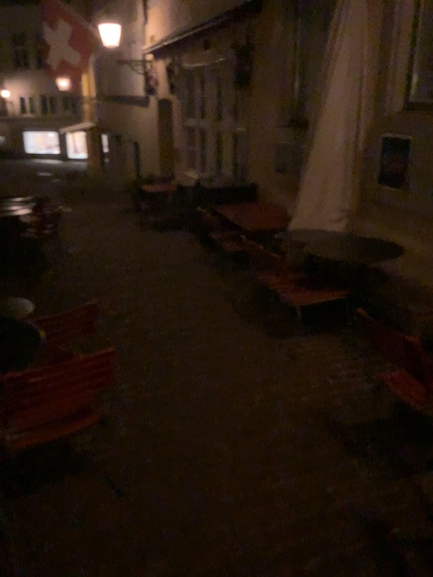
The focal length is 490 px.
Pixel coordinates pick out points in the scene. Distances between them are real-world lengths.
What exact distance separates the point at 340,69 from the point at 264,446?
325cm

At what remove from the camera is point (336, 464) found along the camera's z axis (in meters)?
2.32

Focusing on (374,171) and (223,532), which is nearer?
(223,532)

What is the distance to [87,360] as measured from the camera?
1906 mm

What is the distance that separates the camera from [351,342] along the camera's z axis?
367cm

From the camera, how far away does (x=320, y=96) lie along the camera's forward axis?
4273mm

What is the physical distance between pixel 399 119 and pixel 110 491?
334 cm

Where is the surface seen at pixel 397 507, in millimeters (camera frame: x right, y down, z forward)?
(756, 938, 2027)

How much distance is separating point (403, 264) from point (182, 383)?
2.00 metres

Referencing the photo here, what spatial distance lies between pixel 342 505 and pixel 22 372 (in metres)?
1.44

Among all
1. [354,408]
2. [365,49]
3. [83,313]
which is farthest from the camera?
[365,49]

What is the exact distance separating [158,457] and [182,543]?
0.58 m

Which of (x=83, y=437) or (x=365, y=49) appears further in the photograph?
(x=365, y=49)

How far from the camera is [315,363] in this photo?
11.2 ft

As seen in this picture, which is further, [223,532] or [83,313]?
[83,313]

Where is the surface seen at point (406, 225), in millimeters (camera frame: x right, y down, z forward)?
(1573, -469, 4020)

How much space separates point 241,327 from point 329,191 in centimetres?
146

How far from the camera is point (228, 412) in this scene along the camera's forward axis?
285 cm

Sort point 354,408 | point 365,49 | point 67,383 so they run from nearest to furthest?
point 67,383 → point 354,408 → point 365,49

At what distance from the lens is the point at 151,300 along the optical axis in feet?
16.2

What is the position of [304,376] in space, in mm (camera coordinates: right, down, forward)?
(591, 627, 3232)

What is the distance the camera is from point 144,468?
2.37m

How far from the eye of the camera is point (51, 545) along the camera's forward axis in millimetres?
1901
